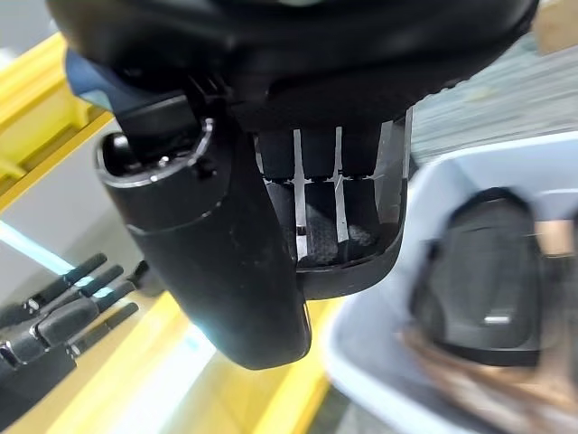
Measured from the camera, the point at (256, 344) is 7.8 centimeters away.
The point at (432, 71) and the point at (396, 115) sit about 1.3 centimeters from each other.
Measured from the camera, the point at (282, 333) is 7.8 centimeters away.
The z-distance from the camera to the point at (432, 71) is 4.9 centimeters.
